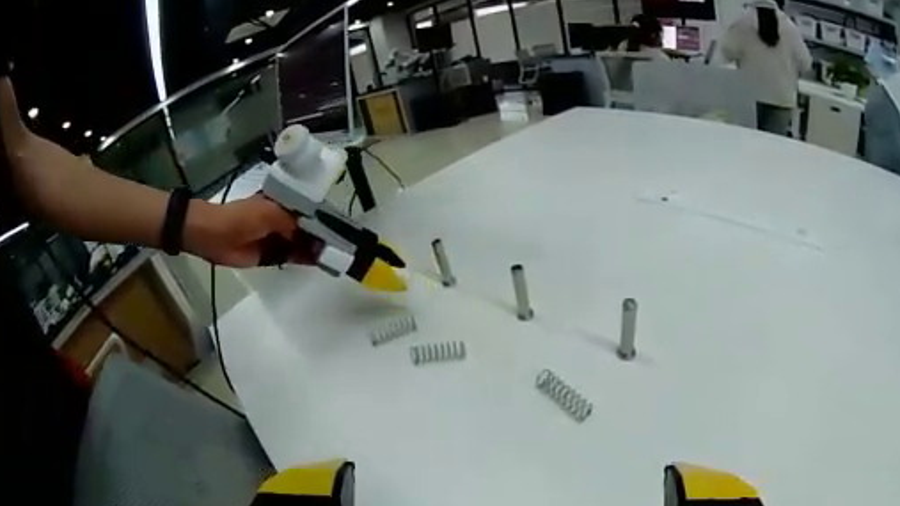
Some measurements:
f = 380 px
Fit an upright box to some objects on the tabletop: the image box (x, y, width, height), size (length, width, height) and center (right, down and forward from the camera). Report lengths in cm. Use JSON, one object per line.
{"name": "metal cylindrical pin", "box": [618, 298, 19, 62], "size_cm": [1.4, 0.7, 5.6], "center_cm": [14.1, 6.1, 26.8]}

